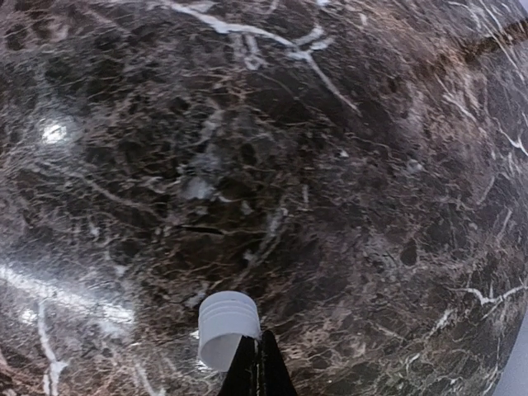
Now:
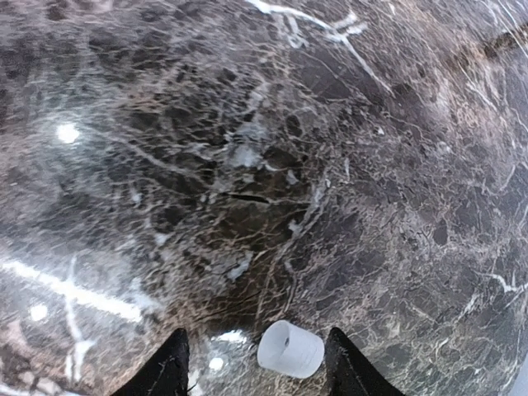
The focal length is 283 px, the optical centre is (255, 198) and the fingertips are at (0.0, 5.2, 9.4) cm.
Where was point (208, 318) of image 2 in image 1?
[169, 343]
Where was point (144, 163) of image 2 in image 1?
[101, 198]
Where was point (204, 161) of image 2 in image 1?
[157, 194]
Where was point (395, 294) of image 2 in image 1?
[359, 316]
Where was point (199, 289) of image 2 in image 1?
[159, 316]
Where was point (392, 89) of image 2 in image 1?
[358, 107]
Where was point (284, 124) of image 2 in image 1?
[238, 153]
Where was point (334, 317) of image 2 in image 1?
[294, 340]
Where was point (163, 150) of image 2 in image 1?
[118, 185]
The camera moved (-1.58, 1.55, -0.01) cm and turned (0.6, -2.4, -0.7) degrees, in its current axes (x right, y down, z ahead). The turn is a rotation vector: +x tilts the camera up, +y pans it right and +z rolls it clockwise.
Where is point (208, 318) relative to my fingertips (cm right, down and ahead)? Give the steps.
Match in image 1: (169, 343)
Lens distortion: too large to triangulate
Depth ≈ 12.2 cm
Right of the camera ≈ -2.2 cm
Down from the camera ≈ 5.6 cm
Offset = (right, down, depth) - fingertips = (-2.2, 5.6, 12.2) - (0.0, 5.2, 9.4) = (-2.2, 0.4, 2.8) cm
Between the fingers? no
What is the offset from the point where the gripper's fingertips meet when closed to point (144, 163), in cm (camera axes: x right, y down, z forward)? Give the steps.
Match in image 1: (101, 198)
Lens distortion: large, but it has little effect on this depth
Corrected for the turn = (101, 198) rotated by (-0.6, 2.4, 0.7) degrees = (116, 199)
Shift in y = 199 - 163 = 36 px
Pixels from centre = 199 - 198 = 1 px
Depth = (focal length · move down - pixels from centre · move ahead) / shift = (283 · 1.55 - 1 · (-0.01)) / 36 = (438.65 - (-0.01)) / 36 = 438.66 / 36 = 12.2 cm
Right of the camera ≈ -5.1 cm
Down from the camera ≈ -1.6 cm
Offset = (right, down, depth) - fingertips = (-5.1, -1.6, 12.2) - (0.0, 5.2, 9.4) = (-5.1, -6.8, 2.8) cm
Between the fingers? no
